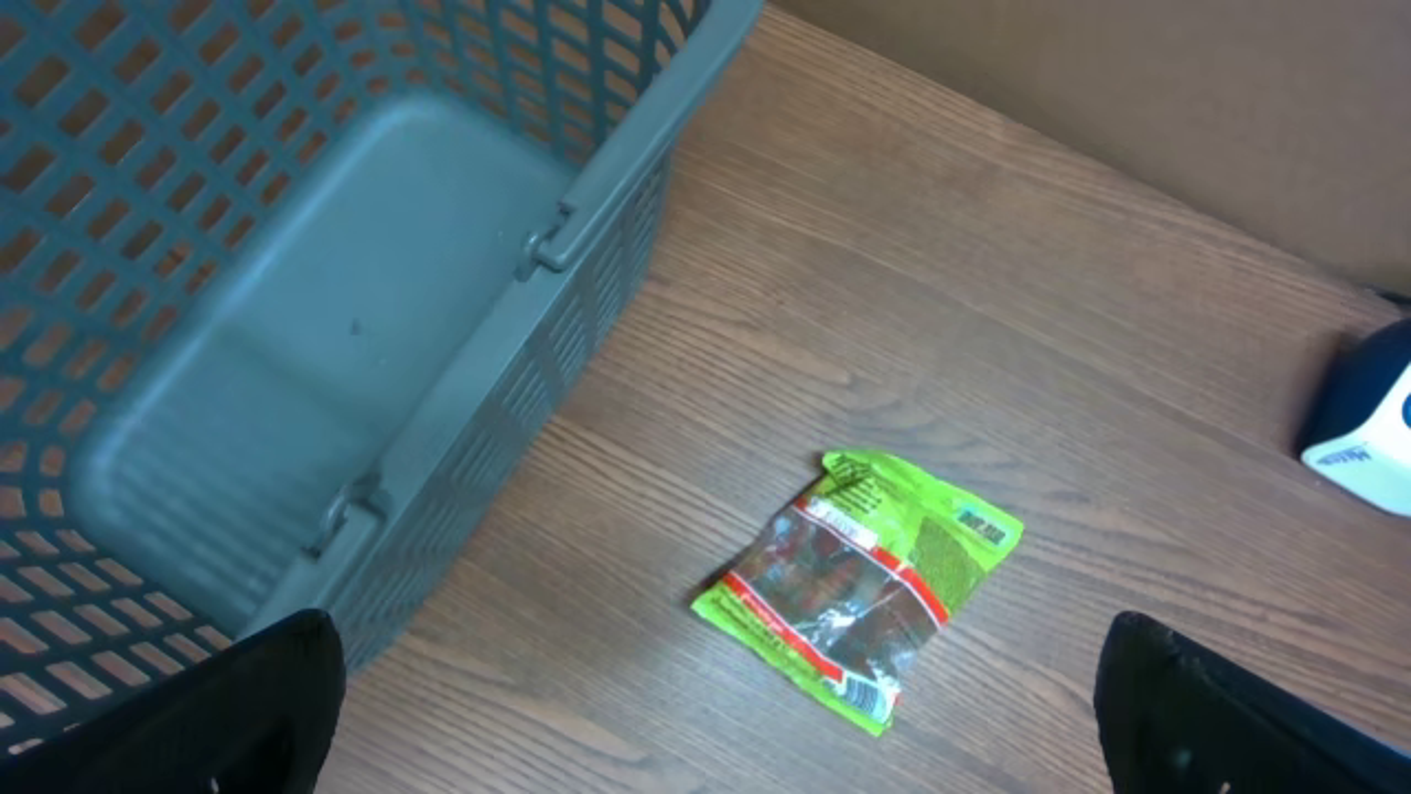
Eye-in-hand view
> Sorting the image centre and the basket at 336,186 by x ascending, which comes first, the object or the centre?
the object
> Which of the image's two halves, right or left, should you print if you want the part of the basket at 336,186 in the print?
left
